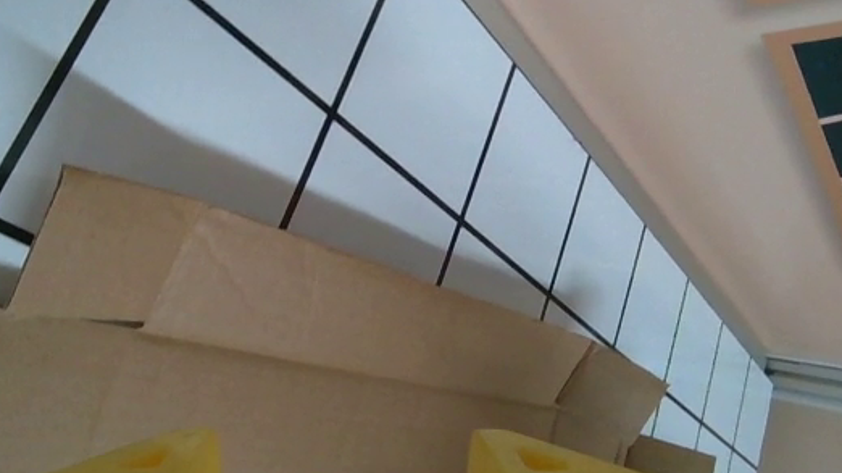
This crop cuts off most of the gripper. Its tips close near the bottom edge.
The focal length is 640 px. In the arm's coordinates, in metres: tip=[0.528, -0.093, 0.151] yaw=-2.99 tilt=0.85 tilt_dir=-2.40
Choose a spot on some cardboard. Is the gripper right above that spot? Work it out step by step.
Cardboard: at (354, 336)
Where the gripper would land: (31, 329)
Offset right in the picture ≈ 0.124 m
Offset up in the picture ≈ -0.017 m
Picture right, in the arm's axes = (cos(yaw), sin(yaw)) = (cos(-2.99), sin(-2.99)) = (-0.989, -0.151)
Picture up, in the arm's axes = (-sin(yaw), cos(yaw)) = (0.151, -0.989)
Move = offset right · picture right + offset up · picture up = 0.124 · (-0.989, -0.151) + (-0.017) · (0.151, -0.989) = (-0.125, -0.002) m
Goal = tip + move = (0.528, -0.093) + (-0.125, -0.002) = (0.403, -0.095) m
Distance to move = √((-0.125)² + (-0.002)²) = 0.125 m
Lined up (within 0.02 m)? 0.125 ≥ 0.02, so no
